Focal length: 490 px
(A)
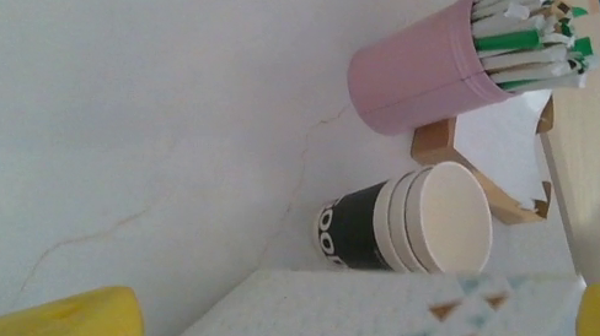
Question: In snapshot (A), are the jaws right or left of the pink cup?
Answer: Left.

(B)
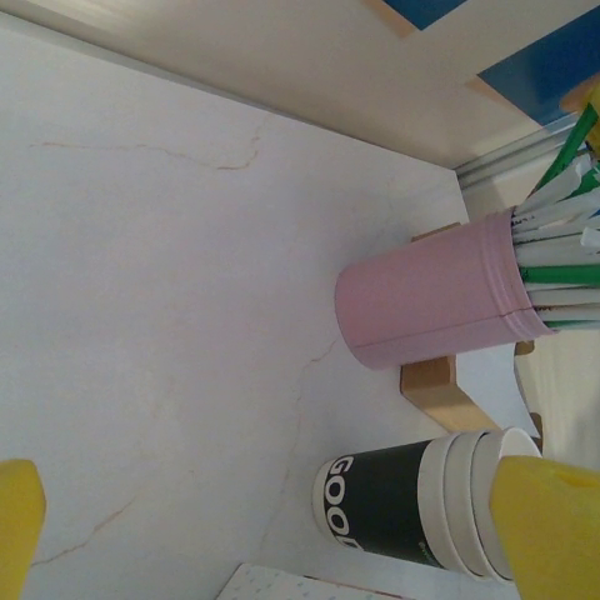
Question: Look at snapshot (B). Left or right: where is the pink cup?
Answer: Right.

